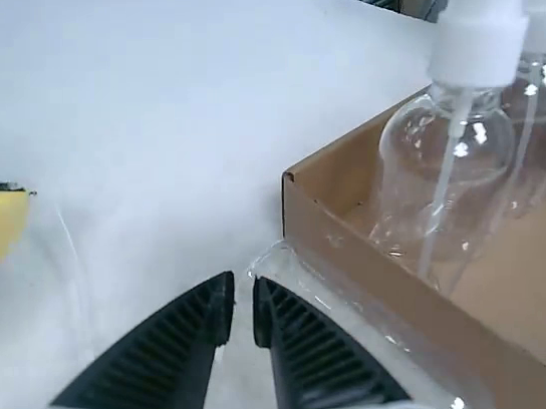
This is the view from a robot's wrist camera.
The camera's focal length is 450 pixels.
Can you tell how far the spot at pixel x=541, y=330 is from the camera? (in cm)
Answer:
19.7
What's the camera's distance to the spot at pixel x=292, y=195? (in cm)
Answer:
19.1
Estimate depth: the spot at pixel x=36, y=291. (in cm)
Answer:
21.7
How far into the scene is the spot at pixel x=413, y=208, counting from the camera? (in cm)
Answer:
15.7
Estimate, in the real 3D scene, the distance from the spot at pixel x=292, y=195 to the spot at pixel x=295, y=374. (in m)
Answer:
0.106
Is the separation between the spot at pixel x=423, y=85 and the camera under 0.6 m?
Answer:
Yes
